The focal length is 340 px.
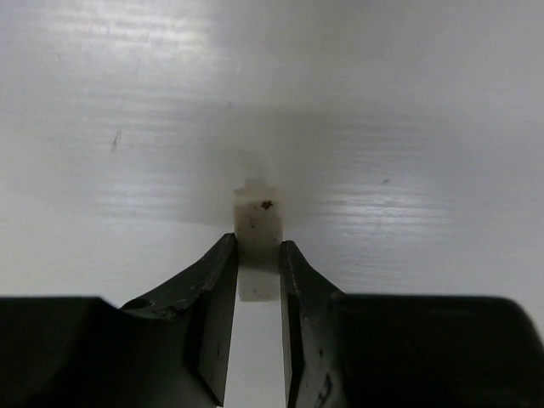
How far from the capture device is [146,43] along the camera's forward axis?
0.124 m

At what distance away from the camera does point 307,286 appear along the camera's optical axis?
8.9 cm

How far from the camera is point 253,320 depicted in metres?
0.191

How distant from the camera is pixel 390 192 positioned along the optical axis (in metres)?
0.158

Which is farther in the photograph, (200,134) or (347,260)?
(347,260)

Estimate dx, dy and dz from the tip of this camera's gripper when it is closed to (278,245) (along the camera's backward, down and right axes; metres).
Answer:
(-0.002, 0.001, 0.009)

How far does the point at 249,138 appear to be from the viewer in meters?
0.142

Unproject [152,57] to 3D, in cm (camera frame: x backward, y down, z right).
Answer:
(-12.6, -5.7, -4.5)

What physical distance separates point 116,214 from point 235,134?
2.67 inches

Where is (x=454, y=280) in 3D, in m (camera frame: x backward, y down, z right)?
(-0.187, 0.042, 0.103)

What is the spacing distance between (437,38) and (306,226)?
9.6cm

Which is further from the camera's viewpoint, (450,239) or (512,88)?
(450,239)

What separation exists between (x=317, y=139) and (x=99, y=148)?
0.304 ft

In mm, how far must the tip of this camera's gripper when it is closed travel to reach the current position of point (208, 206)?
30

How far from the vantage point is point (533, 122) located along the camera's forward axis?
14.7cm

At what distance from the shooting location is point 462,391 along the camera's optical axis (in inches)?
1.12

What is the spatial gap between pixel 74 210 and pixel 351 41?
14.0 cm

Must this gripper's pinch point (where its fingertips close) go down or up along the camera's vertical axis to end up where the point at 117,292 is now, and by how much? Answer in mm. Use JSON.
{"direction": "down", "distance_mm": 29}

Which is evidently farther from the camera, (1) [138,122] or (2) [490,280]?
(2) [490,280]

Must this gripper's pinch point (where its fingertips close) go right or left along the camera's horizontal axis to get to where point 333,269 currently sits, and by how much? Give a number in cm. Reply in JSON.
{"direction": "right", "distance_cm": 3.9}

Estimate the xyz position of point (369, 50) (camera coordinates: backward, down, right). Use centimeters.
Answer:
(-12.9, -6.1, 3.8)

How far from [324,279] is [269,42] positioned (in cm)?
9.0

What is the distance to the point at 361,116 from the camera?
0.462 feet

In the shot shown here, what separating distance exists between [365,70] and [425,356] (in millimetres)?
125

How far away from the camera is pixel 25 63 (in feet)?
0.406
